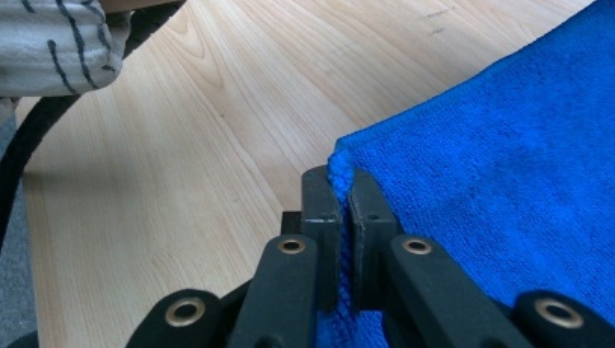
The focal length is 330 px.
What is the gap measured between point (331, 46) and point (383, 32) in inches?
1.78

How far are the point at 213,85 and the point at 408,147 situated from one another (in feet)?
0.493

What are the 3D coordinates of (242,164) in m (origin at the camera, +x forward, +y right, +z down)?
(0.189, -0.037, -0.006)

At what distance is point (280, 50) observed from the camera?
25.1cm

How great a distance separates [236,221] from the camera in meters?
0.168

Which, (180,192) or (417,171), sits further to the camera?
(180,192)

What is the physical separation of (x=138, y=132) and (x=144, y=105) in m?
0.025

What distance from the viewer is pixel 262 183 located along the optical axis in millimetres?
181

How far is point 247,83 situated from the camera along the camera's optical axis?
230mm

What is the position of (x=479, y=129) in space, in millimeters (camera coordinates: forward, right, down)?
(149, 78, -20)

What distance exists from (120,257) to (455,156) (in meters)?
0.163

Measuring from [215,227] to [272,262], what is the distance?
0.362 feet

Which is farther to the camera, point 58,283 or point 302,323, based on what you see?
point 58,283

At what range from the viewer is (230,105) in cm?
21.8

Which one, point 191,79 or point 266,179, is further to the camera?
point 191,79

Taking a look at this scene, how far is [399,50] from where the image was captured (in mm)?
247

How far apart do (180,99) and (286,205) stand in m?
0.113

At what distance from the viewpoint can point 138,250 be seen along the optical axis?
16.0 cm

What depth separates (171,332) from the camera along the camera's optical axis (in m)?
0.051

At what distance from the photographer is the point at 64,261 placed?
0.520ft

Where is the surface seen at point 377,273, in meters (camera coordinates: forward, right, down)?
(0.078, 0.017, 0.024)

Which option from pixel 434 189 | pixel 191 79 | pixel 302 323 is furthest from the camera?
pixel 191 79

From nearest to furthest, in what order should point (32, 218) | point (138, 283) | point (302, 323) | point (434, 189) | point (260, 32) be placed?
point (302, 323) < point (434, 189) < point (138, 283) < point (32, 218) < point (260, 32)
